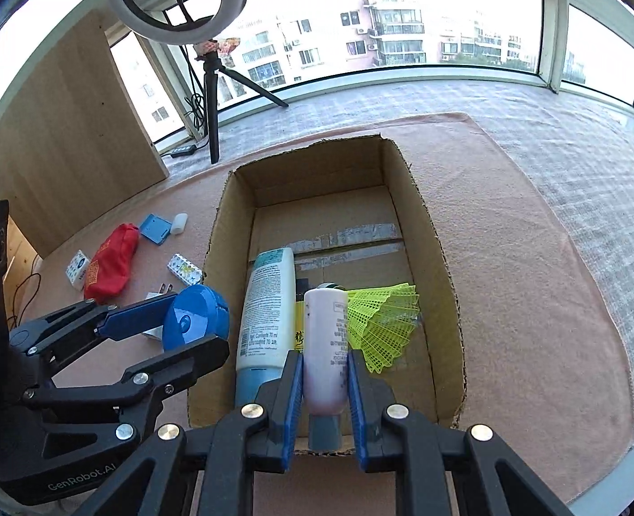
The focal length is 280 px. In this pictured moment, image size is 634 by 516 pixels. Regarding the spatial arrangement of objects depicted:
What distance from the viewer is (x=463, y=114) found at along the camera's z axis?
14.31 inches

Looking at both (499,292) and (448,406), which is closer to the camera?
(448,406)

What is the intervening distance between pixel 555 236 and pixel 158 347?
1.477 feet

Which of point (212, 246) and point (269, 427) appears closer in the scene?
point (269, 427)

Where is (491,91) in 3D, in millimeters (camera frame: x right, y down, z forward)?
(369, -374, 429)

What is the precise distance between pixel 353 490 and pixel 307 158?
301 millimetres

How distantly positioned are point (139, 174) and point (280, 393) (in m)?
0.54

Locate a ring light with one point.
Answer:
(174, 8)

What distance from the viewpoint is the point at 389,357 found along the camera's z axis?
178 millimetres

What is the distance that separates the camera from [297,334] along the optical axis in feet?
0.66

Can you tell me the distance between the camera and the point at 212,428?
0.07m

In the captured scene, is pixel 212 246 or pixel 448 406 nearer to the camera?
pixel 448 406

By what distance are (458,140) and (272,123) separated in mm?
325

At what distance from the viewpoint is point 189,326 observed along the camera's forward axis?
0.450 feet

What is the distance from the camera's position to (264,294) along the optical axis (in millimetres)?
215

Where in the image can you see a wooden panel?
(68, 141)

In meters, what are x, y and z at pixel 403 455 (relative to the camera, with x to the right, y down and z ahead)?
(0.023, 0.051, 0.056)

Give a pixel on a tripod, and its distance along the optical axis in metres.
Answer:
(213,106), 0.391 metres

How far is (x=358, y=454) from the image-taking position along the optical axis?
0.208 ft

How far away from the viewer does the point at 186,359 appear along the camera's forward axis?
0.361 feet
